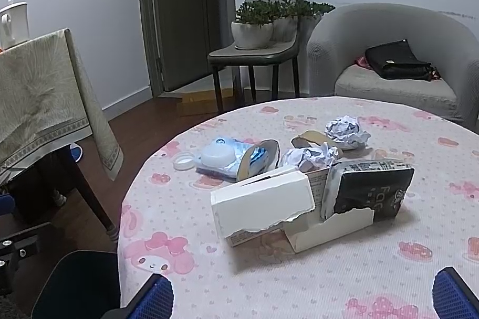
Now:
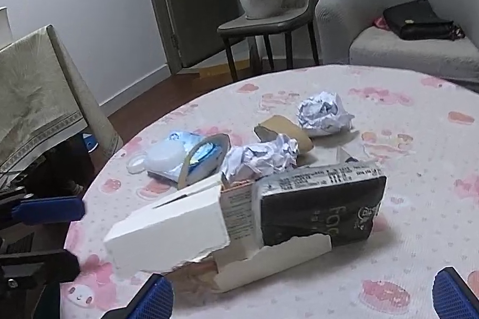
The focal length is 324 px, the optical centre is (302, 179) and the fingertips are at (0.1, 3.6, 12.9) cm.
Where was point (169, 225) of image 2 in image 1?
[267, 194]
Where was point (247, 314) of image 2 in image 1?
[319, 266]
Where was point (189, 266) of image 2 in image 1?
[267, 235]
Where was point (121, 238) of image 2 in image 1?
[224, 203]
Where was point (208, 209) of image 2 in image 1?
[299, 183]
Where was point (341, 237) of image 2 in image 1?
[381, 213]
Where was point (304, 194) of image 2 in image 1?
[367, 175]
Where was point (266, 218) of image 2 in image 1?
[341, 191]
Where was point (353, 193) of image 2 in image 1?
[394, 179]
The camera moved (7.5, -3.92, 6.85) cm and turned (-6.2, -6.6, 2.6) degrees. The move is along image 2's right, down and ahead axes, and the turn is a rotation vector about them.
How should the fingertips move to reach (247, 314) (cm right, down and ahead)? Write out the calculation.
Same point in image 1: (319, 266)
Lens distortion: noticeable, but triangulation still works here
Without the rotation = (319, 266) rotated by (6.2, 6.6, -2.6) degrees = (359, 229)
Disparity in x = 359 - 247 = 112 px
Pixels from centre = 359 - 302 = 57 px
Depth = (focal length · move right - pixels from centre · move ahead) / disparity = (324 · 7.5 - 57 · 6.85) / 112 = (2430 - 390.45) / 112 = 2039.55 / 112 = 18.2 cm
Right of the camera ≈ -3.3 cm
Down from the camera ≈ 8.1 cm
Offset = (right, down, depth) - fingertips = (-3.3, 8.1, 18.2) - (0.1, 3.6, 12.9) = (-3.4, 4.5, 5.3) cm
If I closed now, would that point be between the fingertips? no
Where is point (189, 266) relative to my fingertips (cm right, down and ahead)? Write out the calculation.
Same point in image 1: (267, 235)
Lens distortion: noticeable, but triangulation still works here
Without the rotation = (267, 235) rotated by (6.2, 6.6, -2.6) degrees = (306, 200)
Disparity in x = 306 - 189 = 117 px
Pixels from centre = 306 - 302 = 4 px
Depth = (focal length · move right - pixels from centre · move ahead) / disparity = (324 · 7.5 - 4 · 6.85) / 117 = (2430 - 27.4) / 117 = 2402.6 / 117 = 20.5 cm
Right of the camera ≈ -7.7 cm
Down from the camera ≈ 5.9 cm
Offset = (right, down, depth) - fingertips = (-7.7, 5.9, 20.5) - (0.1, 3.6, 12.9) = (-7.8, 2.3, 7.6) cm
If I closed now, would that point be between the fingertips? no
